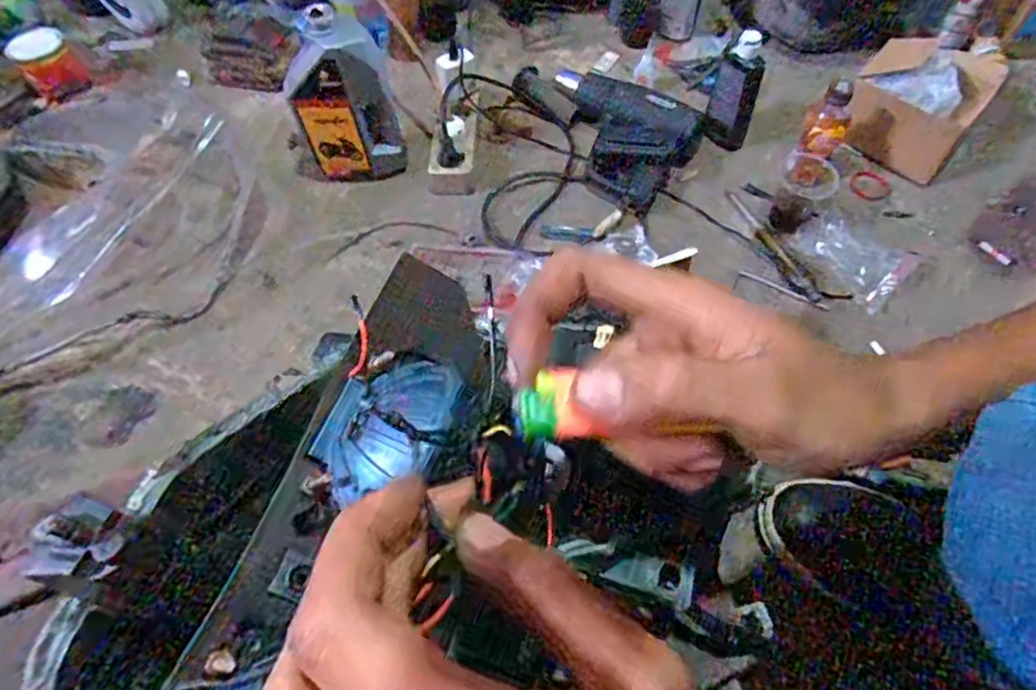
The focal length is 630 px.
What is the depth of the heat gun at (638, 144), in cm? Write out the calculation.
Edge pixels: (557, 73), (678, 169)
Actual size ≈ 21.0 cm
Apparent size = √((678 - 557)² + (169 - 73)²) = 154 px
Distance = focal length · actual size / apparent size = 630 · 21.0 / 154 = 85.9 cm
